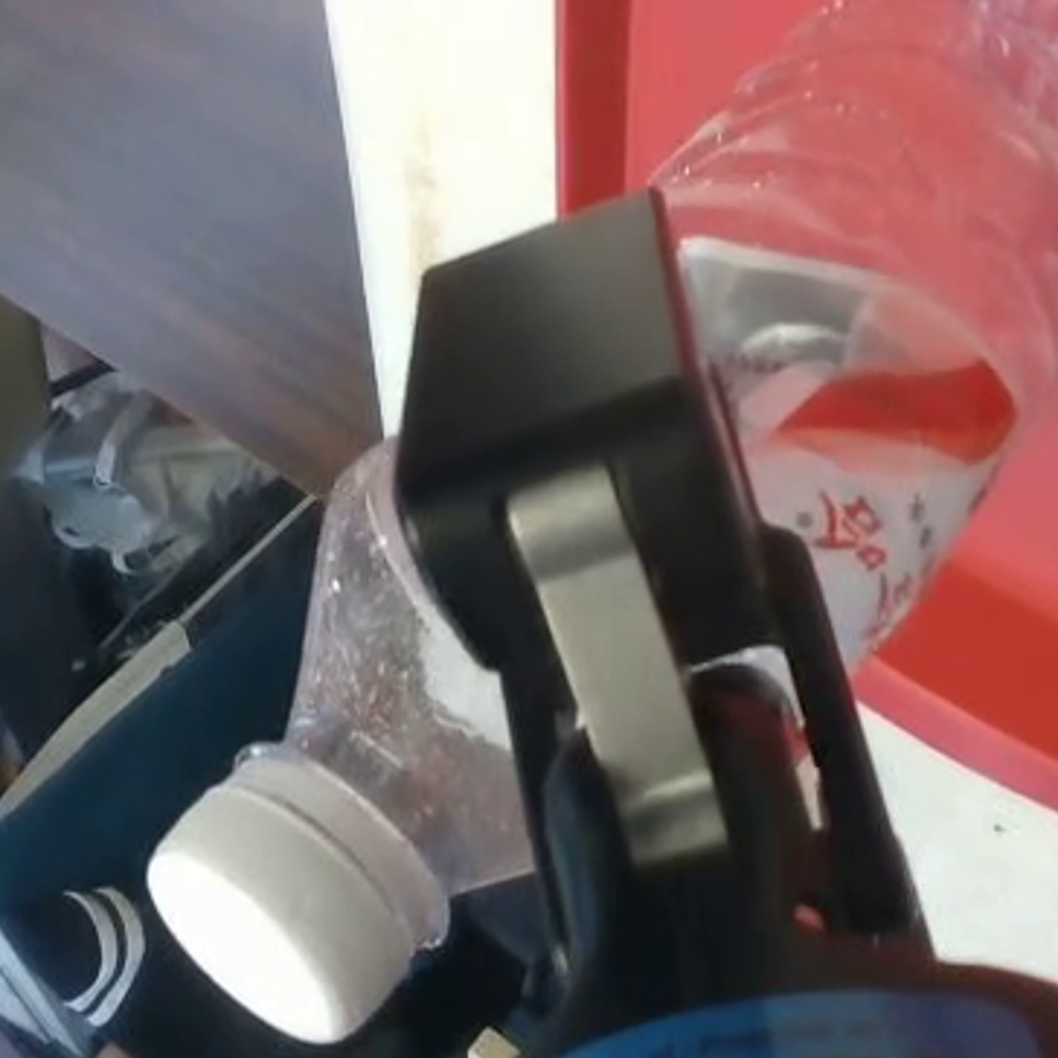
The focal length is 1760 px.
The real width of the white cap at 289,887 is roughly 3.5 centimeters.
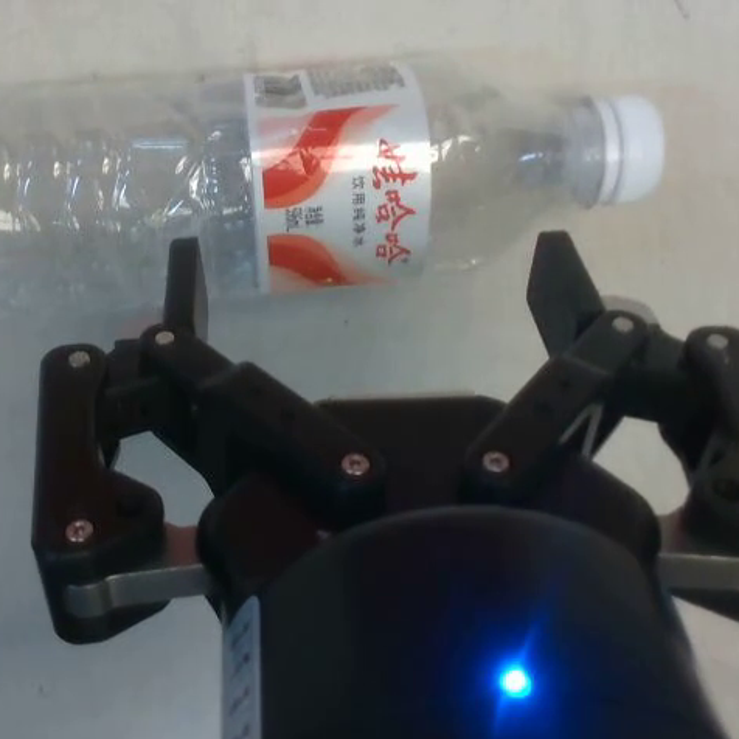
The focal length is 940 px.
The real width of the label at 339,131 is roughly 4.7 centimeters.
